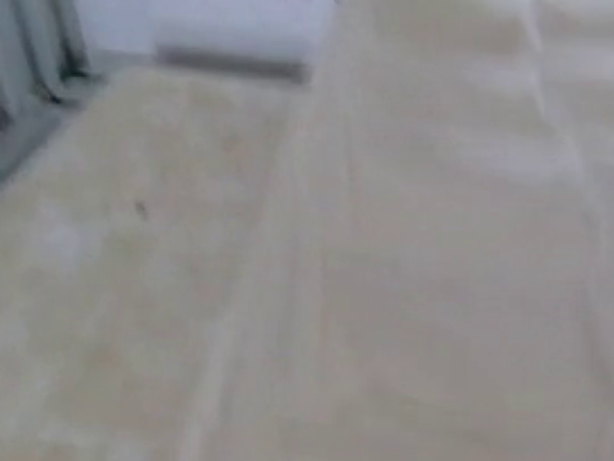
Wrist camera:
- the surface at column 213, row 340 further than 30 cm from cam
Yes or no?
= Yes
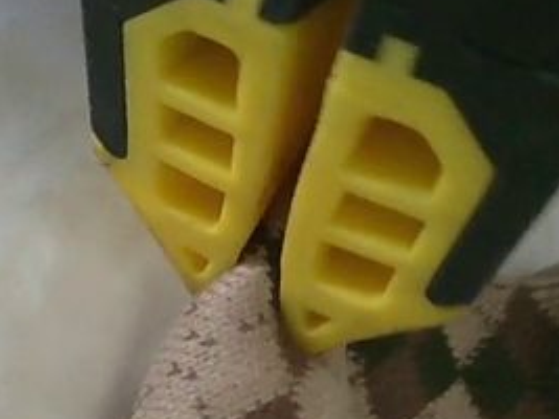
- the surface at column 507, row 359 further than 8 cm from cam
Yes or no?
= Yes
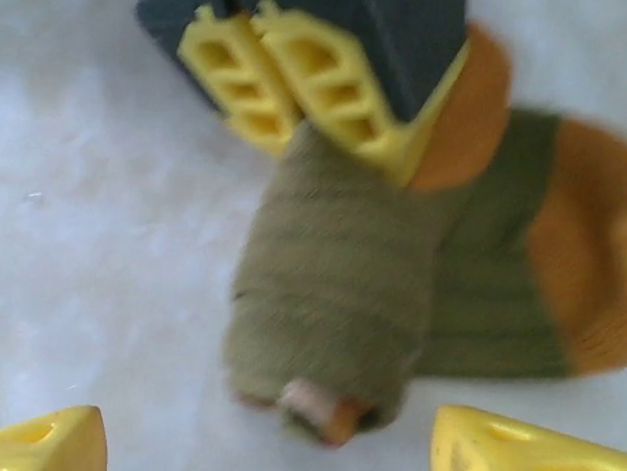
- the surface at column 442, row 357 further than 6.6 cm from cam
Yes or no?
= Yes
